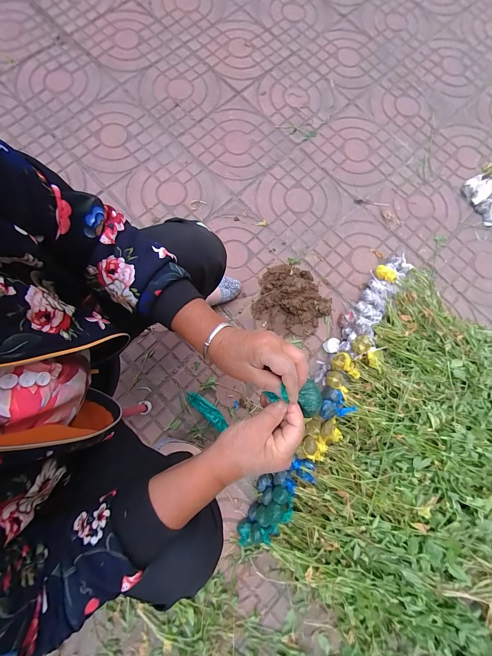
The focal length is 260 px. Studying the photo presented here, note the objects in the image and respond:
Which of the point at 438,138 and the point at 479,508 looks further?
the point at 438,138

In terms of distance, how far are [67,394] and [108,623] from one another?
77.4 cm

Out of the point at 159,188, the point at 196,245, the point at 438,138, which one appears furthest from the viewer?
the point at 438,138

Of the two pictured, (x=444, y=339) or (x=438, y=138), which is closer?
(x=444, y=339)

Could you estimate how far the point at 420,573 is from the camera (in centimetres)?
63.2

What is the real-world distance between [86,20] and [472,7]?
1.531 meters

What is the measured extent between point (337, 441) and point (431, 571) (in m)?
0.381

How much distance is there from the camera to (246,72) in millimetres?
936

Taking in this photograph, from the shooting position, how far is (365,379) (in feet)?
2.353

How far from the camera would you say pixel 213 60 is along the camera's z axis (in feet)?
3.051

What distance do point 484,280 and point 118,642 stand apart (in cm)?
147.0

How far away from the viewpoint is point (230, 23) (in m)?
0.957

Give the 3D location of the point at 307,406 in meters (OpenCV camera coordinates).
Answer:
(0.070, 0.089, 0.292)

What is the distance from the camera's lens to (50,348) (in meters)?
0.237

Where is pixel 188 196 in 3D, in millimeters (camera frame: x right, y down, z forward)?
(-192, -443, 864)

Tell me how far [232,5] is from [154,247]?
1.294 m

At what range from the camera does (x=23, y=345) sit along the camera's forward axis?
0.215 m

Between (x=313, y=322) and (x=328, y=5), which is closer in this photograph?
(x=313, y=322)

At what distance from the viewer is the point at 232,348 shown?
285mm

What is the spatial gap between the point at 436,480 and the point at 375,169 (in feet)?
3.289

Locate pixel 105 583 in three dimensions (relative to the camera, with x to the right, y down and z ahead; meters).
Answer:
(-0.131, 0.238, 0.239)

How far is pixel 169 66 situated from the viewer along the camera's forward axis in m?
0.906

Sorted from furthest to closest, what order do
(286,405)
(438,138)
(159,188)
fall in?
(438,138)
(159,188)
(286,405)
